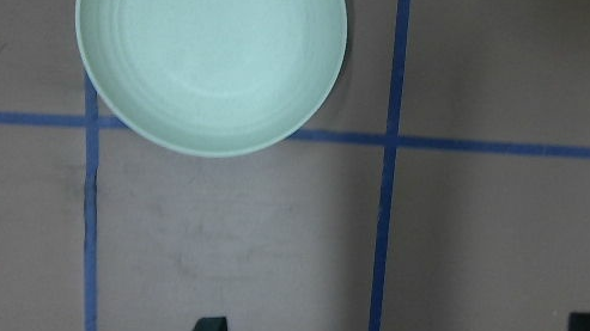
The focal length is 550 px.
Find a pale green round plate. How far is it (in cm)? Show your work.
Pixel: (211, 2)
Opposite edges: (75, 22), (346, 22)
Apparent size = 346 - 75 = 271 px
True size ≈ 20.0 cm
Depth = focal length × true size / apparent size = 550 × 20.0 / 271 = 40.6 cm
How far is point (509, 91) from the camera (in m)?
0.460
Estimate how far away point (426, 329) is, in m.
0.489
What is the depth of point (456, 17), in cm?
44.9
